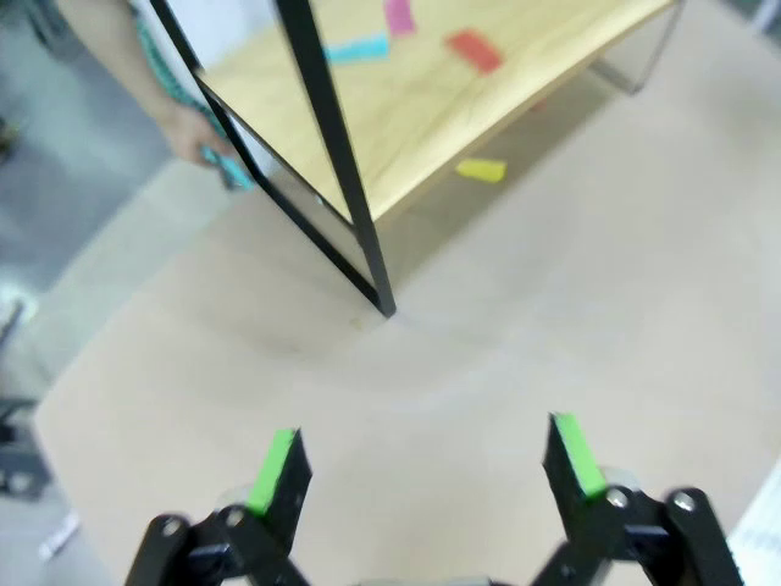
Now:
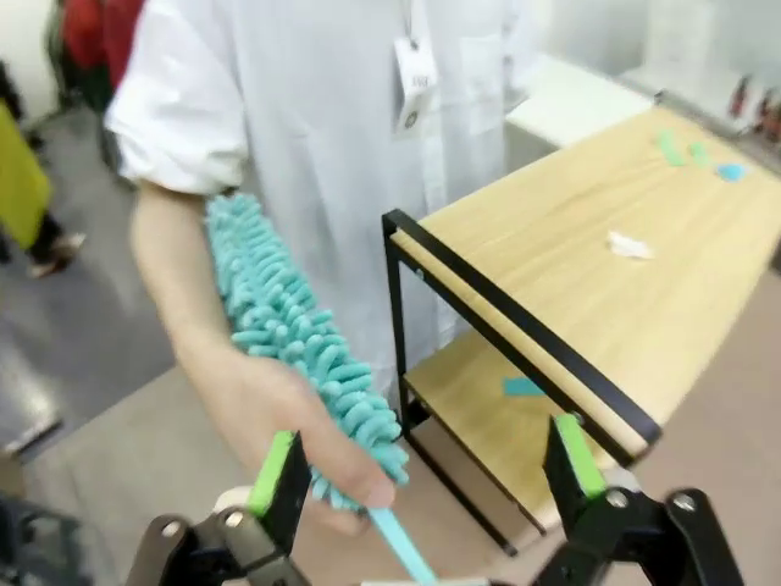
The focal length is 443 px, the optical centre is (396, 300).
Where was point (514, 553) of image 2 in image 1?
[391, 313]
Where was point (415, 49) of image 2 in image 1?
out of view
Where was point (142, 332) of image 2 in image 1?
[86, 190]
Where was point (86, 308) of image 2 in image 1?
[34, 185]
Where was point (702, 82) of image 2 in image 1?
out of view
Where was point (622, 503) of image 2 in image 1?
on the gripper
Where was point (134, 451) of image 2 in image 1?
[91, 309]
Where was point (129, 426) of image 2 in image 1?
[84, 286]
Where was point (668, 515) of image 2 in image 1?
on the gripper
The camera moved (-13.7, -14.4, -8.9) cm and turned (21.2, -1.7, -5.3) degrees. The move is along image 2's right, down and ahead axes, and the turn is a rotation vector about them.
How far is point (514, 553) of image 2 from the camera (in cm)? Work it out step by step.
In image 1: (391, 313)
Lens distortion: too large to triangulate
Depth by eye: about 44.2 cm
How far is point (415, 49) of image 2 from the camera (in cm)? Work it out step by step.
In image 1: out of view, so can't triangulate
Depth by eye: about 41.0 cm
